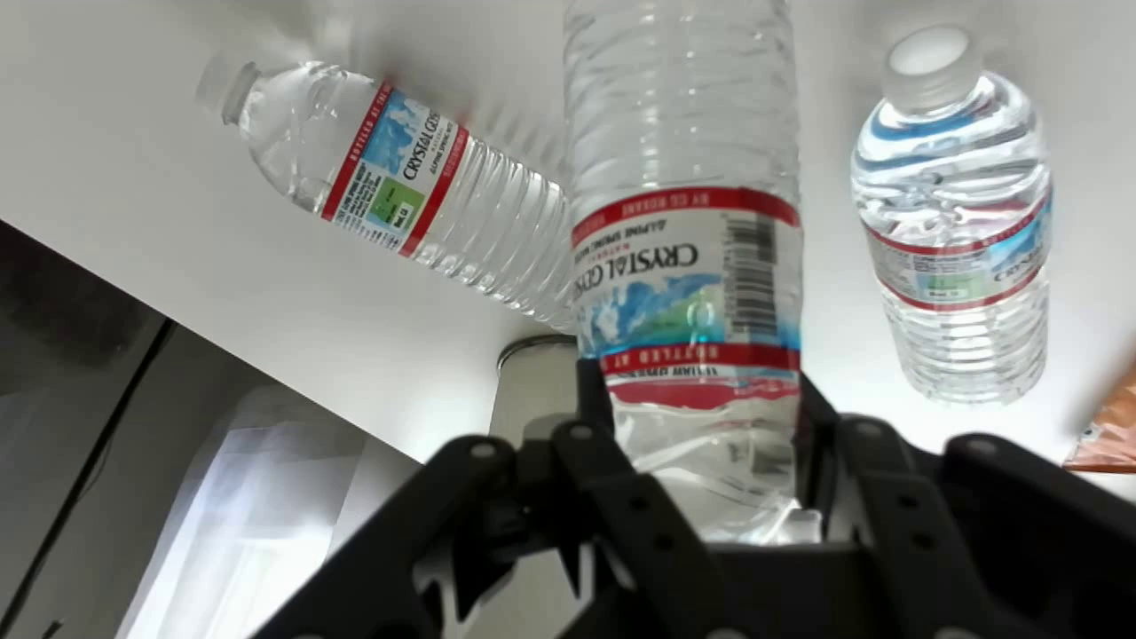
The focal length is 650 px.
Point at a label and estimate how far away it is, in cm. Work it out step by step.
Pixel: (408, 147)
Edges: (365, 238), (428, 108)
Span in the image = √((428 - 365)² + (238 - 108)²) = 144 px
Actual span ≈ 6.1 cm
Depth = focal length × actual span / span in the image = 650 × 6.1 / 144 = 27.5 cm
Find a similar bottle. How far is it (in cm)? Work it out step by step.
Pixel: (376, 162)
Edges: (370, 241), (431, 110)
Span in the image = √((431 - 370)² + (241 - 110)²) = 145 px
Actual span ≈ 6.2 cm
Depth = focal length × actual span / span in the image = 650 × 6.2 / 145 = 27.8 cm
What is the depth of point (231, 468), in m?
1.230
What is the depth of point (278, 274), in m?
0.440
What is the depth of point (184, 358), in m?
1.219
